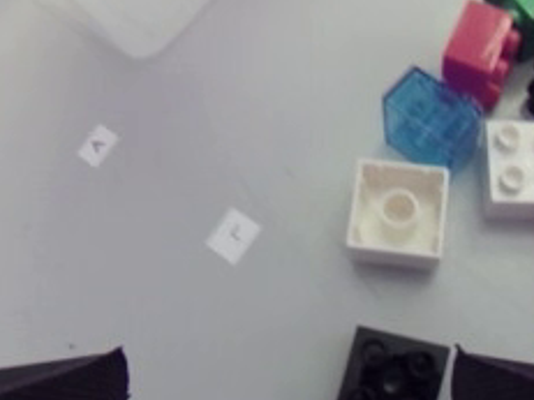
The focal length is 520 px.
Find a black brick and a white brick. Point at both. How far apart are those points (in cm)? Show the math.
Black brick: at (391, 382), depth ≈ 16.1 cm
White brick: at (396, 216), depth ≈ 18.1 cm
Gap across the image ≈ 5.4 cm
Depth gap = 18.1 - 16.1 = 2.0 cm
Total distance = √(gap across the image² + depth gap²) = √(5.4² + 2.0²) = 5.8 cm
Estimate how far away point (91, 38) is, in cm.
25.8
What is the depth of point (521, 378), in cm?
7.7
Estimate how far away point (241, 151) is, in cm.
21.7
